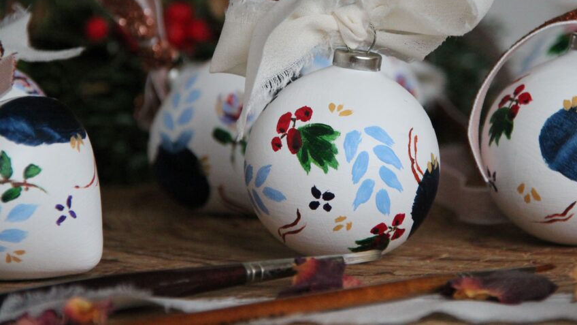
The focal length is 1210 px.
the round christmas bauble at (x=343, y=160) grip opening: 68 millimetres.
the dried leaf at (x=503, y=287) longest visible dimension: 35 millimetres.
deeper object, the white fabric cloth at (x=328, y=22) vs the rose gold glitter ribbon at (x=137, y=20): The rose gold glitter ribbon.
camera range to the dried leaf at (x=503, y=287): 392 millimetres.
